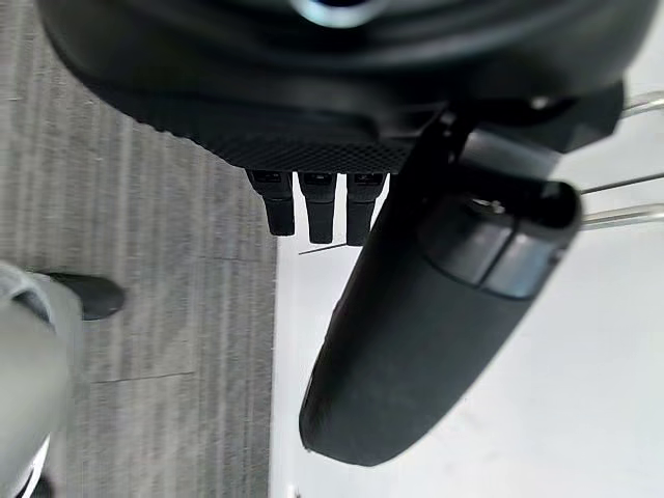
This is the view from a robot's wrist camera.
In terms of distance to the camera, between the surface at <287, 259> and the surface at <492, 443> the larger belongs to the surface at <287, 259>.
The surface at <104, 330> has a depth from the camera of 0.492 m.
Of the two, the surface at <634, 120> and the surface at <267, 105>, the farther is the surface at <634, 120>.
The surface at <548, 420> lies at roughly 0.223 m from the camera.
The distance between the lens and the surface at <623, 465> is 0.187 m.
